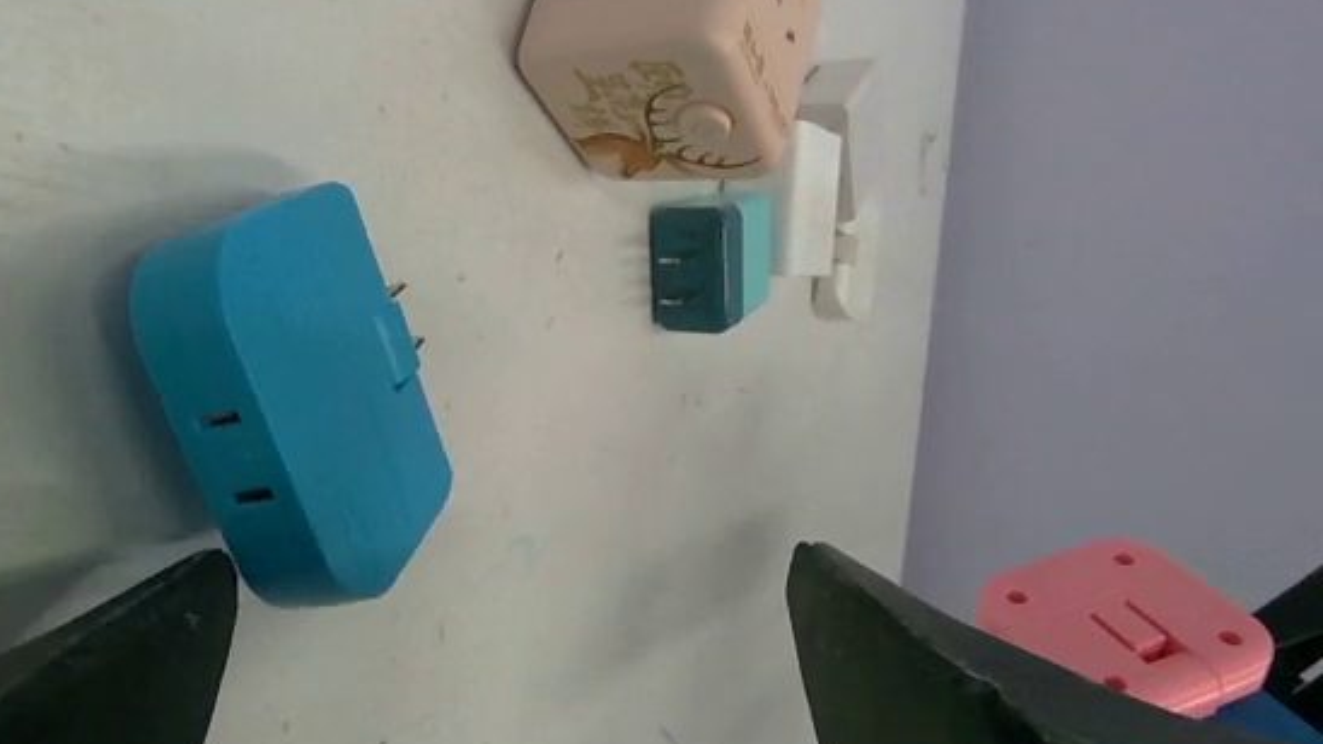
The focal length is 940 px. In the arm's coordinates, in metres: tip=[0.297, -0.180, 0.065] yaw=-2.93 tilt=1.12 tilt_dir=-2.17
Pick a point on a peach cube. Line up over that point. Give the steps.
Peach cube: pixel (677, 8)
Spot straight below the gripper: (388, 528)
Offset right in the image: about 0.082 m
Offset up in the image: about 0.099 m
Image right, in the arm's axes = (cos(yaw), sin(yaw)) = (cos(-2.93), sin(-2.93)) = (-0.978, -0.210)
Image up, in the arm's axes = (-sin(yaw), cos(yaw)) = (0.210, -0.978)
Move = offset right * image right + offset up * image up = 0.082 * (-0.978, -0.210) + 0.099 * (0.210, -0.978) = (-0.059, -0.114) m
Goal = tip + move = (0.297, -0.180) + (-0.059, -0.114) = (0.238, -0.294) m
Distance to move = sqrt((-0.059)^2 + (-0.114)^2) = 0.128 m
Lined up before the move (within 0.02 m)? 0.128 >= 0.02, so no
